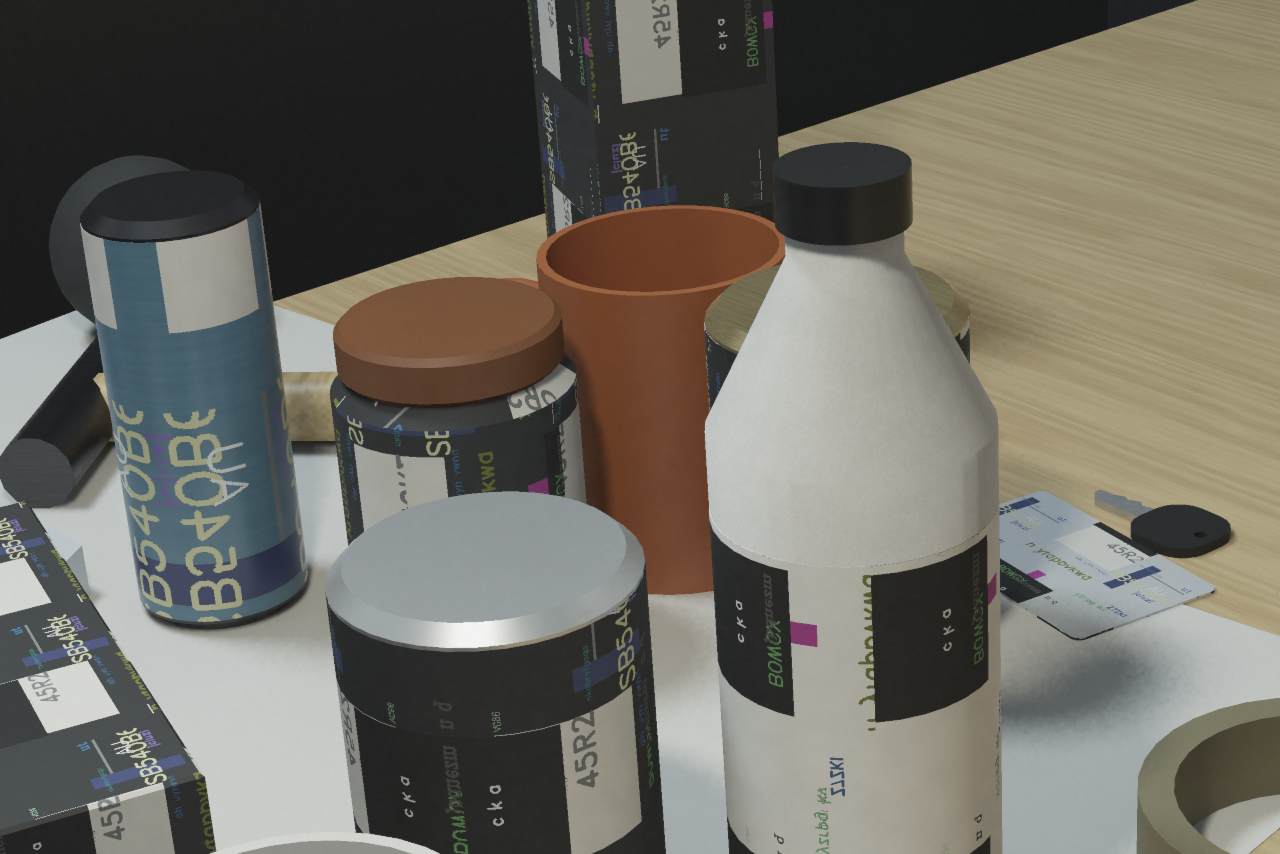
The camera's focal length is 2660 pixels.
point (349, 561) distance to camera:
0.614 m.
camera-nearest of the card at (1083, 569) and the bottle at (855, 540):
The bottle.
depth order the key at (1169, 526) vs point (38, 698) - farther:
The key at (1169, 526).
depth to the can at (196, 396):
0.786 m.
